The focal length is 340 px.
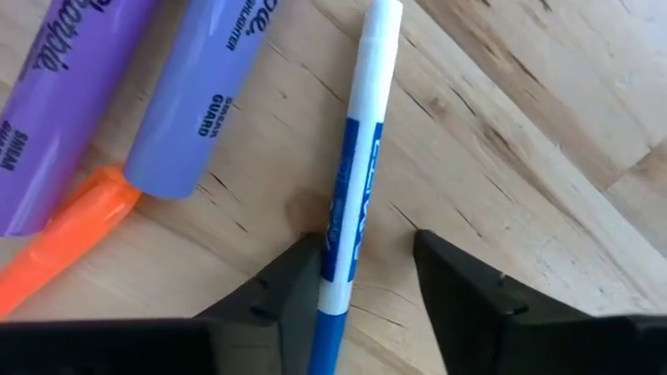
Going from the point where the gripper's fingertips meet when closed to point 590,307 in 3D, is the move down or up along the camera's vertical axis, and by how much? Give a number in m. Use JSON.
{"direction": "down", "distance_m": 0.021}

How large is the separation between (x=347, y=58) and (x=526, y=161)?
54mm

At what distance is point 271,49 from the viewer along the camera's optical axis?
0.07 meters

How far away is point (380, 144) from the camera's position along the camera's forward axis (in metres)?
0.08

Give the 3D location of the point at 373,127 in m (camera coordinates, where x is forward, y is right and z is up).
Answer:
(0.077, 0.008, 0.014)

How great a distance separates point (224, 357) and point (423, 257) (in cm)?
6.7

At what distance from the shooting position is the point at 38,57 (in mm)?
70

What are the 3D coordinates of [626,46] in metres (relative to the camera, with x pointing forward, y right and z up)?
(0.080, 0.068, 0.033)

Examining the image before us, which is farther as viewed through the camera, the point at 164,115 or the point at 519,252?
the point at 519,252

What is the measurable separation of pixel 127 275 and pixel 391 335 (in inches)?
3.11

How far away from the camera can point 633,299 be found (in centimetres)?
11.0

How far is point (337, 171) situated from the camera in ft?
0.28

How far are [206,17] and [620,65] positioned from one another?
9.5 cm

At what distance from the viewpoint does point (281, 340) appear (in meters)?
0.06

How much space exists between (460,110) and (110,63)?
8.2 centimetres

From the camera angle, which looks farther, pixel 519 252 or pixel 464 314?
pixel 519 252

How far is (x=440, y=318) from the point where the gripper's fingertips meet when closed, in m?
0.03

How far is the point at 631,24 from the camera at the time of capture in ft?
0.26

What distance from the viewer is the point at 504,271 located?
101 mm

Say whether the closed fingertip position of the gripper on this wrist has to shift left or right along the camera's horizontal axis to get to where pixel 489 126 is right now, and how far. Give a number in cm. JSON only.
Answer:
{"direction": "right", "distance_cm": 2.7}

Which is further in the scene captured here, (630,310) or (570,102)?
(630,310)

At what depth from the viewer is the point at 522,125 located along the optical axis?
0.09 m

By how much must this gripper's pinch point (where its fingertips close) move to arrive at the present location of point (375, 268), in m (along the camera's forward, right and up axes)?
(-0.012, 0.000, -0.005)

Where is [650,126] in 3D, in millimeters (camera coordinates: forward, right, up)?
(88, 82, 16)
